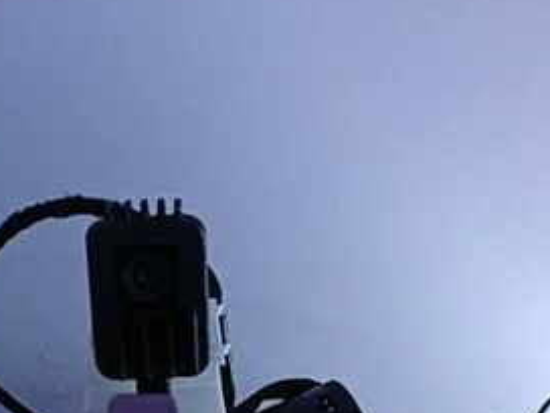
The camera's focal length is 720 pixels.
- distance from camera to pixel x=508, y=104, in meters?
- 0.774 meters
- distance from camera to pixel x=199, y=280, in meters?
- 0.209 meters
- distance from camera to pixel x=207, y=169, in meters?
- 0.720 meters
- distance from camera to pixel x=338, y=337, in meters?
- 0.712 meters
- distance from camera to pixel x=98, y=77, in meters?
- 0.721 meters
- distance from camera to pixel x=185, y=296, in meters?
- 0.208 meters
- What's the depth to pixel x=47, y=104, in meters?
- 0.710 meters
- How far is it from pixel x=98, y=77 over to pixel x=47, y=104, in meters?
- 0.059 meters
